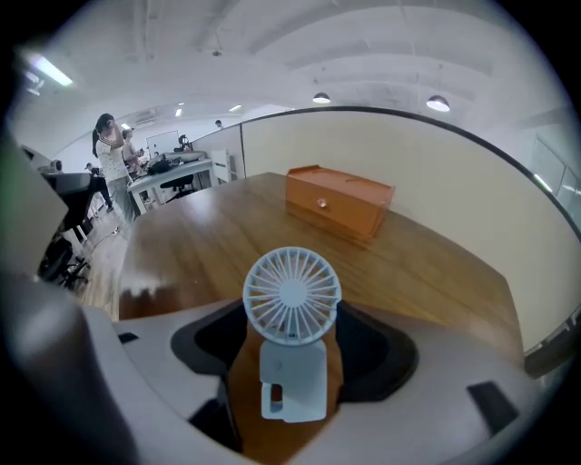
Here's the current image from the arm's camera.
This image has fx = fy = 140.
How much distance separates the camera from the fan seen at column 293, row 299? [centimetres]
Roughly 8.5 centimetres.

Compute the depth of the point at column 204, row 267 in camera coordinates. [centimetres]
I'd estimate 18.3 centimetres.

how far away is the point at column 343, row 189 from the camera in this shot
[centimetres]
Roughly 26.7 centimetres.

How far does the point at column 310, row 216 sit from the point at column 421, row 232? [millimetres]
About 286 millimetres.

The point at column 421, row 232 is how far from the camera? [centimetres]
I'd estimate 27.0 centimetres.

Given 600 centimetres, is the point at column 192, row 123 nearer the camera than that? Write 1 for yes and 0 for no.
1

